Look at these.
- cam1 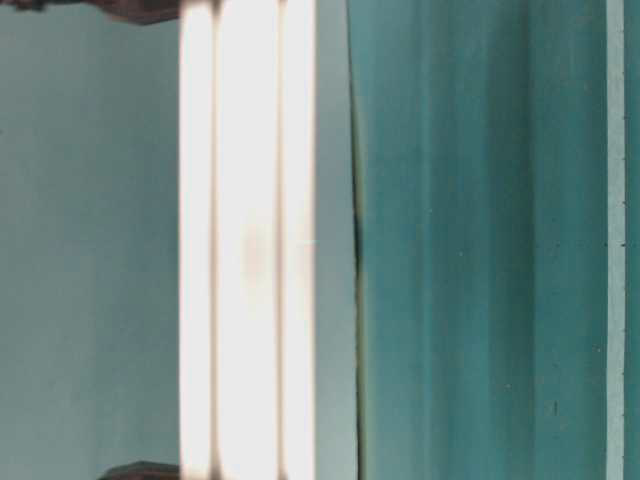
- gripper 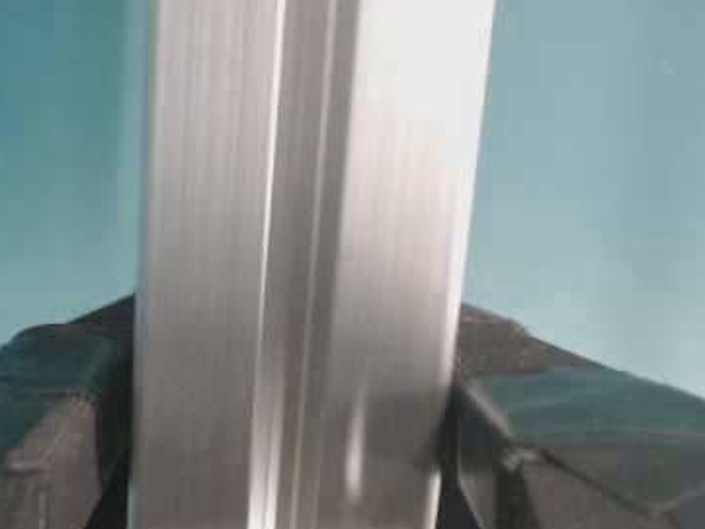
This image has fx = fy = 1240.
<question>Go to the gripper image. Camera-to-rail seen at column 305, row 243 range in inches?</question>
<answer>4.7</answer>
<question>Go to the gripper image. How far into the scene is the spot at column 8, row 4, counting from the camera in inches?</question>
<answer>11.7</answer>
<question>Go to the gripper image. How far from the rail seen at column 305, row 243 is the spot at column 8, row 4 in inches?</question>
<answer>8.0</answer>
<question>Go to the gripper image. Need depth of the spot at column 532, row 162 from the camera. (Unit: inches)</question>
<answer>12.5</answer>
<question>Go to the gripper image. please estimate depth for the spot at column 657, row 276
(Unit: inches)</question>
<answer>12.9</answer>
